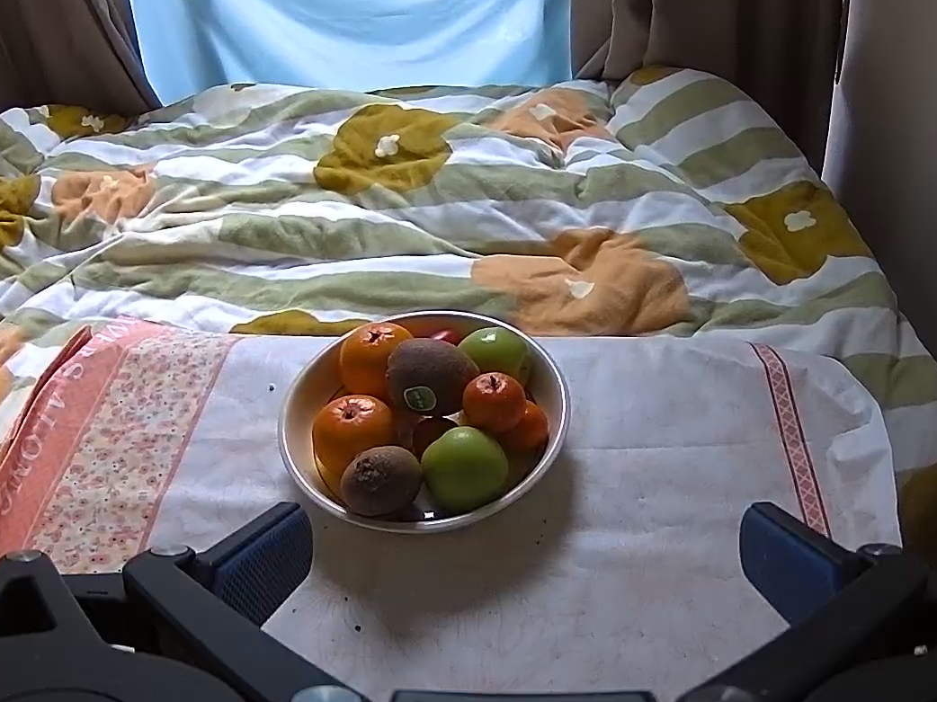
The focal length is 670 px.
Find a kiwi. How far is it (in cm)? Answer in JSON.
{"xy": [381, 480], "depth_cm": 37.5}
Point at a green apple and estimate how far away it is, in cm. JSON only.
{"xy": [464, 468], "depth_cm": 39.4}
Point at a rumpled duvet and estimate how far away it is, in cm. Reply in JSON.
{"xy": [420, 202], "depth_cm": 101.7}
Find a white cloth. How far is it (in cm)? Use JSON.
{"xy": [627, 517], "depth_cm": 42.3}
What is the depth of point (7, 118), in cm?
114.3
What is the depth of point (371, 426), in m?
0.423
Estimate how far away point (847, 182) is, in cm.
133.8
